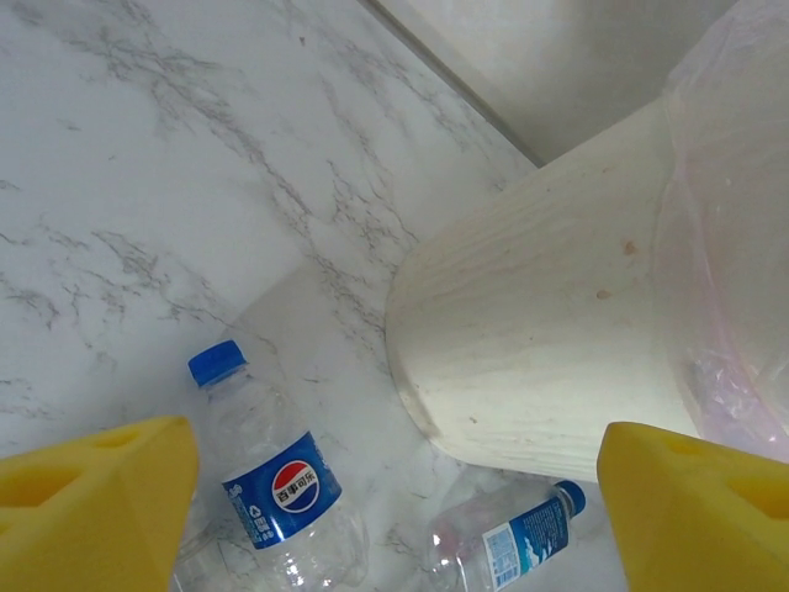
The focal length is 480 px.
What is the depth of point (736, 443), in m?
0.201
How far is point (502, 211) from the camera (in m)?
0.318
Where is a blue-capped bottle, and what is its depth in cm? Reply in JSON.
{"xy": [305, 529], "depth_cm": 25.8}
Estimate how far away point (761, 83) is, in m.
0.182
